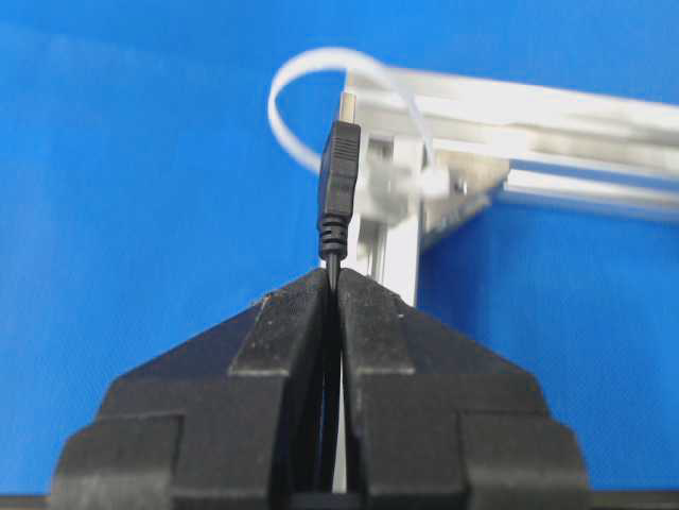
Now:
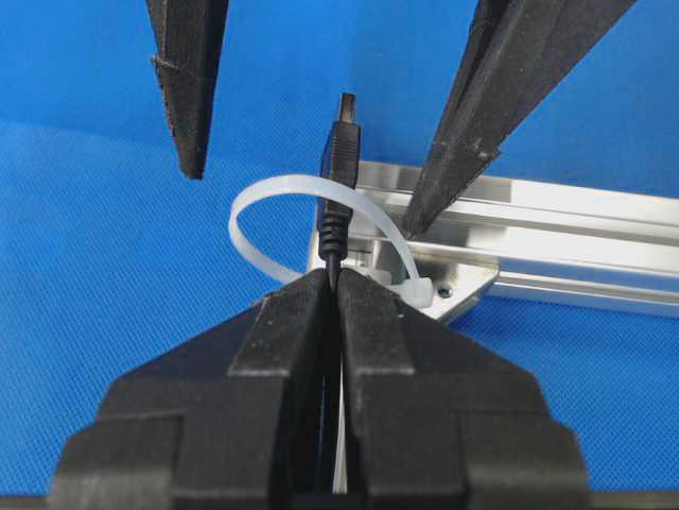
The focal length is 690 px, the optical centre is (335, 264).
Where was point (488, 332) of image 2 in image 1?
[497, 231]
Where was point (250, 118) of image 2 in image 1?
[276, 36]
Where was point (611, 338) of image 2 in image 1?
[611, 240]
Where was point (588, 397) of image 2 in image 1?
[588, 291]
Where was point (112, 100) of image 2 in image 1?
[146, 17]
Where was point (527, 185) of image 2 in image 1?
[537, 93]
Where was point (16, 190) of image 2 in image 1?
[58, 97]
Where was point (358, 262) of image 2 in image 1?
[379, 159]
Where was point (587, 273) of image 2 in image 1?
[590, 173]
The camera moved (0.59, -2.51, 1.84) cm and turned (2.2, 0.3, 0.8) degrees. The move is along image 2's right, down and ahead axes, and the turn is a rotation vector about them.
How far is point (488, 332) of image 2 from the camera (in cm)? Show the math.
In image 1: (497, 231)
Lens distortion: small
With the camera's turn undone = (497, 231) rotated by (-2.2, -0.3, -0.8) degrees = (493, 255)
Parallax in y = 255 - 332 = -77 px
Pixels from centre = 255 - 264 = -9 px
Depth = (focal length * move down - pixels from centre * move ahead) / parallax = (690 * (-2.51) - (-9) * 1.84) / (-77) = (-1731.9 - (-16.56)) / (-77) = -1715.34 / (-77) = 22.3 cm
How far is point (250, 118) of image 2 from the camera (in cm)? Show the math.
In image 1: (276, 36)
Lens distortion: small
With the camera's turn undone = (276, 36) rotated by (-2.2, -0.3, -0.8) degrees = (270, 66)
Parallax in y = 66 - 118 = -52 px
Pixels from centre = 66 - 264 = -198 px
Depth = (focal length * move down - pixels from centre * move ahead) / parallax = (690 * (-2.51) - (-198) * 1.84) / (-52) = (-1731.9 - (-364.32)) / (-52) = -1367.58 / (-52) = 26.3 cm
